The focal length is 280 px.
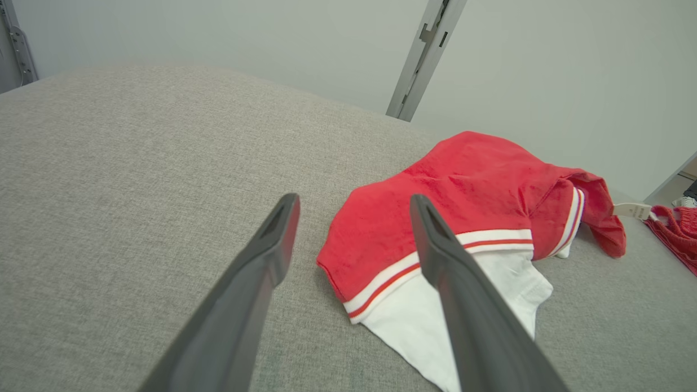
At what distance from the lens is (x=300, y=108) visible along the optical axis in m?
0.375

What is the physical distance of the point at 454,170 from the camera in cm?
28.2

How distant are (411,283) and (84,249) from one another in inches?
8.37

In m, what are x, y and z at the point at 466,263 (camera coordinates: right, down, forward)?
(0.031, 0.018, 0.073)

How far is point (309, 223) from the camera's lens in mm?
219

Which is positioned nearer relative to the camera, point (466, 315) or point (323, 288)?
point (466, 315)

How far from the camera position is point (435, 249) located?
78 mm

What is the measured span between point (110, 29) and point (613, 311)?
1.060 m

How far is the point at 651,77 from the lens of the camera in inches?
27.20

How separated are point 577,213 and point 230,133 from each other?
0.328 m

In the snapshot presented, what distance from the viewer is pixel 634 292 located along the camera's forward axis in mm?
277

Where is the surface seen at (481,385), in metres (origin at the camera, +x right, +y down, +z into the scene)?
(0.026, 0.037, 0.054)

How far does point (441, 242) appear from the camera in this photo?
0.079 metres

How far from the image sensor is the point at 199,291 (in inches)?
6.41

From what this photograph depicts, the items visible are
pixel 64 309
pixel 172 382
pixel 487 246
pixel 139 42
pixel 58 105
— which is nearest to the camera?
pixel 172 382

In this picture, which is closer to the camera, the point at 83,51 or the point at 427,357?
the point at 427,357

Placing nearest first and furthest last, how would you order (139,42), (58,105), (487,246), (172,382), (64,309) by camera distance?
(172,382) < (64,309) < (487,246) < (58,105) < (139,42)

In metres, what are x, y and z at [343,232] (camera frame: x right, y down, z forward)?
(-0.003, 0.025, 0.192)

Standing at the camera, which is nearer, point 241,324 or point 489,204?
point 241,324

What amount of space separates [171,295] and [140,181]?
0.331ft

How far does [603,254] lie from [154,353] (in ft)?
1.415

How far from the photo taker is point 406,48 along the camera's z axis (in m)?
0.663

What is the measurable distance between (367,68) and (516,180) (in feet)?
1.833
